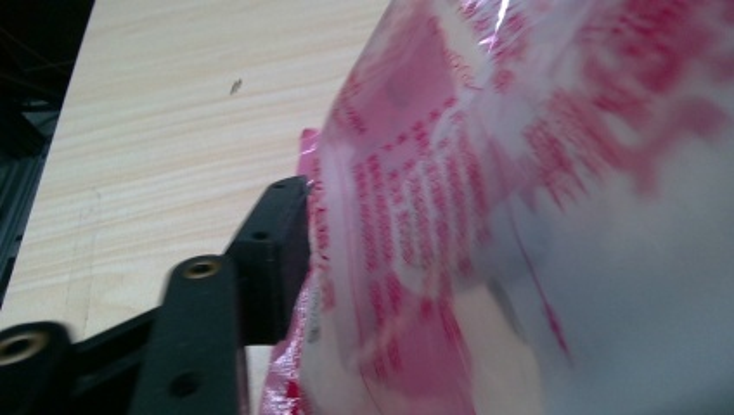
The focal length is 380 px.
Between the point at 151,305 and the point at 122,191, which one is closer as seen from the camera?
the point at 151,305

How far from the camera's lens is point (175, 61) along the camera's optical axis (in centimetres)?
26.1

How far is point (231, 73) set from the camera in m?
0.250

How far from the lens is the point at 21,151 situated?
95.9 centimetres

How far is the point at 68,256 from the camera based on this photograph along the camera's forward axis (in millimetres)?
168

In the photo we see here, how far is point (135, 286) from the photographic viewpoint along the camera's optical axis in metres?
0.158

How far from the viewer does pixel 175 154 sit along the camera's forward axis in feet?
0.672

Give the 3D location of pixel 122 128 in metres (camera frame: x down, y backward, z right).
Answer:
(-0.046, -0.220, -0.143)

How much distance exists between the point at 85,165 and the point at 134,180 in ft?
0.113

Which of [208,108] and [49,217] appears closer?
[49,217]

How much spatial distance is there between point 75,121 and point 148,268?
5.13 inches

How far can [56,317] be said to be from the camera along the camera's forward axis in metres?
0.151

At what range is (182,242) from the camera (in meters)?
0.170

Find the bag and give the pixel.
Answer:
(537,215)

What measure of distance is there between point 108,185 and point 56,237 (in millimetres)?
33

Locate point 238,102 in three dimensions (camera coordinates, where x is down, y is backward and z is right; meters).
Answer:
(-0.064, -0.230, -0.078)

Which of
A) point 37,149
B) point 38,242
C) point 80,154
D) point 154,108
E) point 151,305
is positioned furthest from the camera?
point 37,149

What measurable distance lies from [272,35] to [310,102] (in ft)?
0.292
